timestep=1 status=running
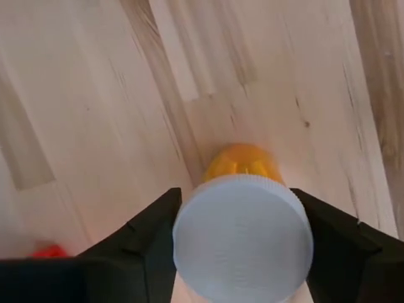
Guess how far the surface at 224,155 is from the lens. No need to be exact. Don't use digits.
Fourteen centimetres
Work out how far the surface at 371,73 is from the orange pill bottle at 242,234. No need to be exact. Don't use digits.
Ten centimetres
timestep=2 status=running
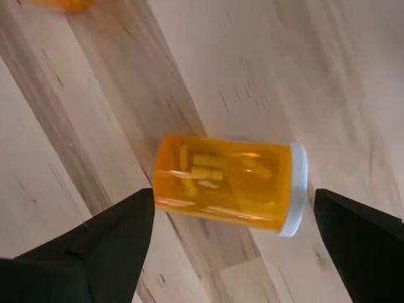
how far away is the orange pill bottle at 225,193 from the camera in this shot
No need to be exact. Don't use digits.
Thirteen centimetres
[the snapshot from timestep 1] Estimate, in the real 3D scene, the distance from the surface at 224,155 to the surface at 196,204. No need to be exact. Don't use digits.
Six centimetres
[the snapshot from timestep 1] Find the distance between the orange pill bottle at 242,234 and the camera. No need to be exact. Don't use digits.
Eight centimetres
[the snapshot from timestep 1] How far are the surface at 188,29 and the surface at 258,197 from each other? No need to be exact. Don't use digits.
Ten centimetres
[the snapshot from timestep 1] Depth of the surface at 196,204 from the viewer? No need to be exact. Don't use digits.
Eight centimetres
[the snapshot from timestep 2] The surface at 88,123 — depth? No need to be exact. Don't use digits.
Sixteen centimetres
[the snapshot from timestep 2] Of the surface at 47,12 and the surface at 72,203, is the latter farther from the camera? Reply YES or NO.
YES
